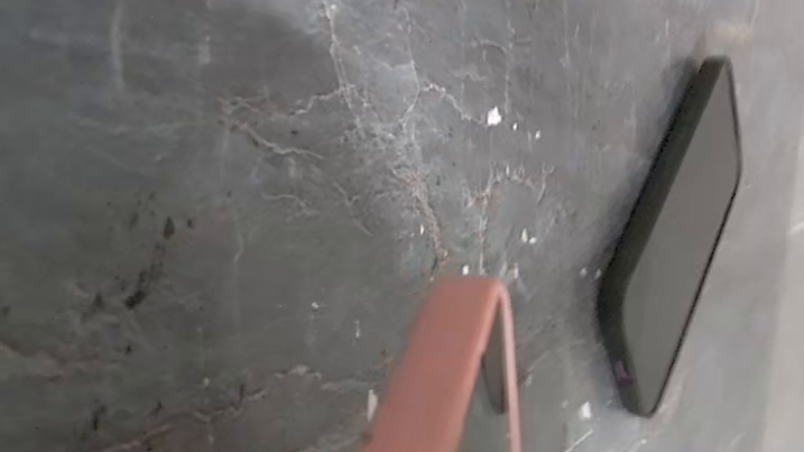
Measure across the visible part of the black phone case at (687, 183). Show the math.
True size ≈ 15.1 cm
Edges: (616, 388), (729, 64)
Apparent size = sqrt((729 - 616)^2 + (388 - 64)^2) = 343 px
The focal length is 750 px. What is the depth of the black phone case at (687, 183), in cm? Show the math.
Distance from the camera = focal length * true size / apparent size = 750 * 15.1 / 343 = 33.0 cm
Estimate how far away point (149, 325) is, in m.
0.114
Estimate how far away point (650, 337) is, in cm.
30.4
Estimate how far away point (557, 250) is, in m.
0.236
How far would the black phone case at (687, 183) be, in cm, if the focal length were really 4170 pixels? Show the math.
Distance from the camera = focal length * true size / apparent size = 4170 * 15.1 / 343 = 183.6 cm
